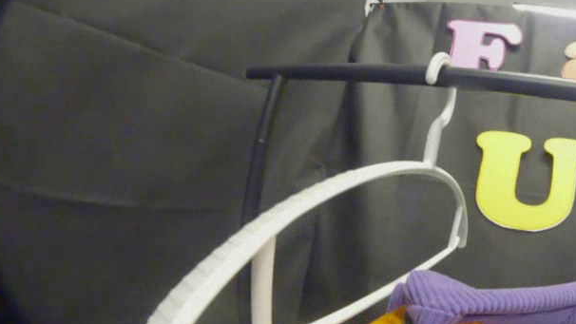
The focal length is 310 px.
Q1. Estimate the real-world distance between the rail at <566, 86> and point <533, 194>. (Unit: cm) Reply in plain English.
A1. It comes to 68.8 centimetres.

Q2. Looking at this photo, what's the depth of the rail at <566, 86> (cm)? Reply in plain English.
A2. Maybe 12.8 centimetres.

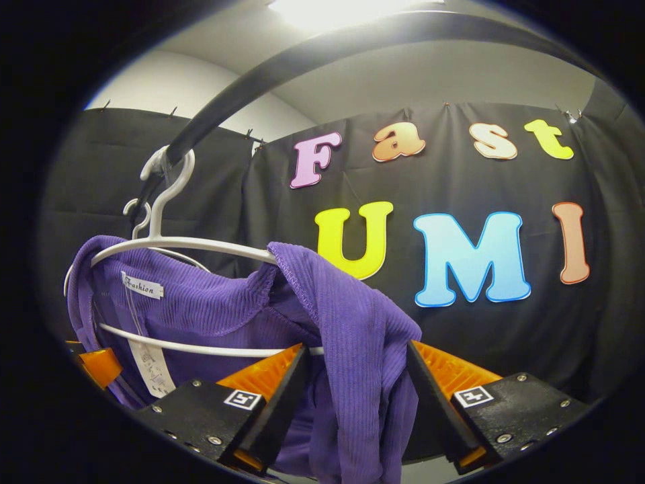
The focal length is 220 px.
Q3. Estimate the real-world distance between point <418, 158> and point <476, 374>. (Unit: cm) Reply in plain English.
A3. It comes to 82.5 centimetres.

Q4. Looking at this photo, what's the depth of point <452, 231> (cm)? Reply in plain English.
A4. Maybe 57.4 centimetres.

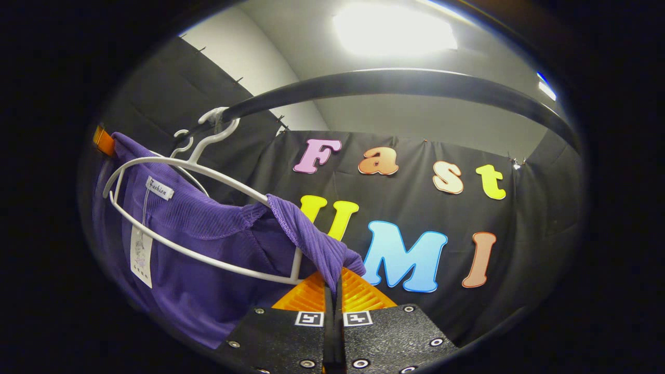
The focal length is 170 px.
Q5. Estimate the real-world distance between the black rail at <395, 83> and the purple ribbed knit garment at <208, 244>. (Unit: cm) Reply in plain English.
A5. It comes to 21.7 centimetres.

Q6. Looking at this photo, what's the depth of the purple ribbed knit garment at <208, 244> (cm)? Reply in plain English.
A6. Maybe 13.0 centimetres.

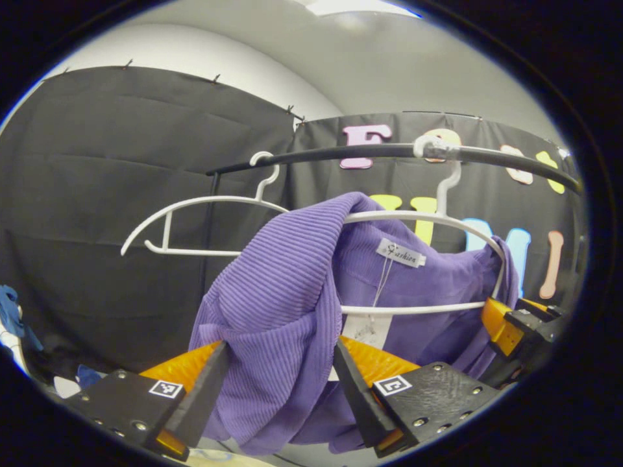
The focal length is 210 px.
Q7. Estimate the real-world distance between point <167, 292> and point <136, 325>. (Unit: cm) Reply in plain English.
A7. It comes to 26.7 centimetres.

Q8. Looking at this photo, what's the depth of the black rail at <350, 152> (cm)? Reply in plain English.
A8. Maybe 23.8 centimetres.

